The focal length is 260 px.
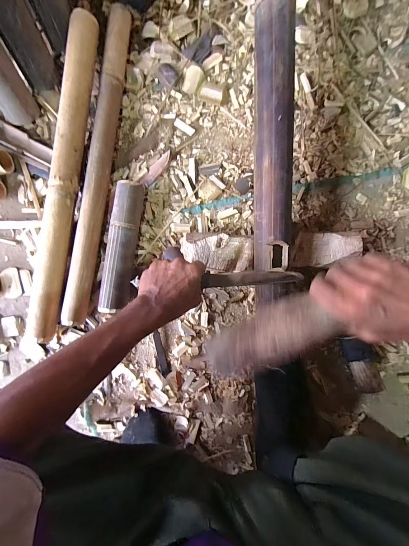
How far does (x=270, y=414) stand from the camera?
1.398ft

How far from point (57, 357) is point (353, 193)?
59.9 centimetres

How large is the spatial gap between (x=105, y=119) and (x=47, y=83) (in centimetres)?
15.8

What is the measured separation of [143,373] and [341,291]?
0.434m

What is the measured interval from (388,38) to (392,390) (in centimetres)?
70.2

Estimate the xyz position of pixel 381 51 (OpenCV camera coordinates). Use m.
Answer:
(0.353, -0.442, 0.543)

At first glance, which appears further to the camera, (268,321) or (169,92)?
(169,92)

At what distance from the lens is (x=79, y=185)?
53.1 cm

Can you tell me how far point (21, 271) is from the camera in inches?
22.49

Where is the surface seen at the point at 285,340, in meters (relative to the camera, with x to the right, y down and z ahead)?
(0.101, 0.086, 0.327)

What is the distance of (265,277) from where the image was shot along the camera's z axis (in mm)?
442

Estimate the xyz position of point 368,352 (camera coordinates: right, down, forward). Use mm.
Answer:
(311, 152, 502)

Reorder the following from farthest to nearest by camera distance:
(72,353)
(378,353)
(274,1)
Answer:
1. (378,353)
2. (274,1)
3. (72,353)

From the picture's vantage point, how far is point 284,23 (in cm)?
41.5

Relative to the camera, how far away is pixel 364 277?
0.989ft

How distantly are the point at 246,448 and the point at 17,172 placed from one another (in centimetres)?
78.0

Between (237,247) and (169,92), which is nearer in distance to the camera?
(237,247)

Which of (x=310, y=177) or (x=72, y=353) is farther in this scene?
(x=310, y=177)

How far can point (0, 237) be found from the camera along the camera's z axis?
57.5cm

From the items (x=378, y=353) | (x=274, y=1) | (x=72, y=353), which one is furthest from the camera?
(x=378, y=353)

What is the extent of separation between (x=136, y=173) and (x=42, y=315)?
0.354 m

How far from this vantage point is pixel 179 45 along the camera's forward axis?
21.88 inches

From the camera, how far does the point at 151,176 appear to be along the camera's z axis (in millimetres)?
559
